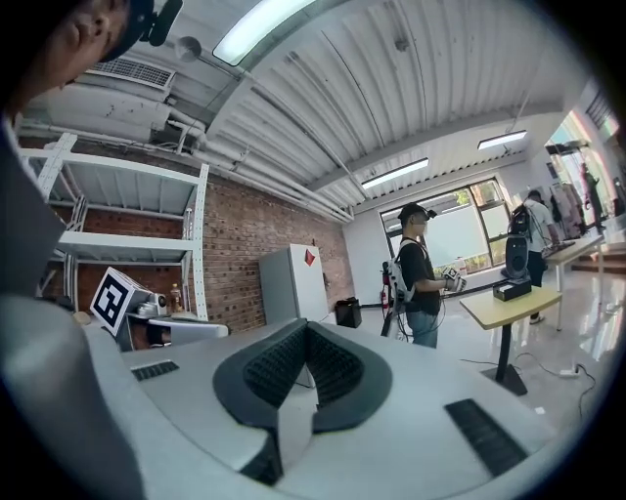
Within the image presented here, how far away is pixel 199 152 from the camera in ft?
3.524

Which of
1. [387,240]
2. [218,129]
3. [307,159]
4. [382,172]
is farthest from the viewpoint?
[387,240]

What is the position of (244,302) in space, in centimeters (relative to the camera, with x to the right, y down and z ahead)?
(-71.4, 56.6, 144.7)

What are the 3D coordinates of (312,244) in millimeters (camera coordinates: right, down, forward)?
(23, -84, 2727)

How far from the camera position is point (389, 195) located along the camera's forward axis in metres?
3.400

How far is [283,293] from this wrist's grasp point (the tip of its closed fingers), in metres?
1.360

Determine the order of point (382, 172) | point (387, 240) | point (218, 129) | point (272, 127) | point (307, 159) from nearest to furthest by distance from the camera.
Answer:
point (218, 129)
point (272, 127)
point (307, 159)
point (382, 172)
point (387, 240)

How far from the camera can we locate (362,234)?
155.49 inches

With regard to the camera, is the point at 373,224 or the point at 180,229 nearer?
the point at 180,229

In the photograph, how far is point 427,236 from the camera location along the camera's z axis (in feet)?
10.134

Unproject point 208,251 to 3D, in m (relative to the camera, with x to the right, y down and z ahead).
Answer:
(-0.992, 0.022, 1.269)

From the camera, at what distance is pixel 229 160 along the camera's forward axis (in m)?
1.384

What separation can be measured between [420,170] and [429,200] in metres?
0.990

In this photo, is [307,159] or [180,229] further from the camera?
[307,159]

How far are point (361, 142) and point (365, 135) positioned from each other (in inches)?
4.98

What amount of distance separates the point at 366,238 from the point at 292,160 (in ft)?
9.140

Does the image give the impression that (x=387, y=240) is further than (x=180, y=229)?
Yes

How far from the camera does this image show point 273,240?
1.989m

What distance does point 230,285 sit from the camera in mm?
1374

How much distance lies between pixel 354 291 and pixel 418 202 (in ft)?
9.553

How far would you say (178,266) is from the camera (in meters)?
1.005

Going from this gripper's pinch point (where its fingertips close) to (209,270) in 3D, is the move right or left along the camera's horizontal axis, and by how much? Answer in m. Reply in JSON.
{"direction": "left", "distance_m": 0.955}

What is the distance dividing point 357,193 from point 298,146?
198.1 centimetres

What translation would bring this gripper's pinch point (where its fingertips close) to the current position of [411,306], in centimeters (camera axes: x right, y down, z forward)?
(69.7, 34.1, 76.5)

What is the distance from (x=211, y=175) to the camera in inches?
55.84

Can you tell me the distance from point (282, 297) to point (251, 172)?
1507 mm

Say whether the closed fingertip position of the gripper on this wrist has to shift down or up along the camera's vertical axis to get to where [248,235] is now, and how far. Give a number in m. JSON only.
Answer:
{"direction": "up", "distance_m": 0.213}
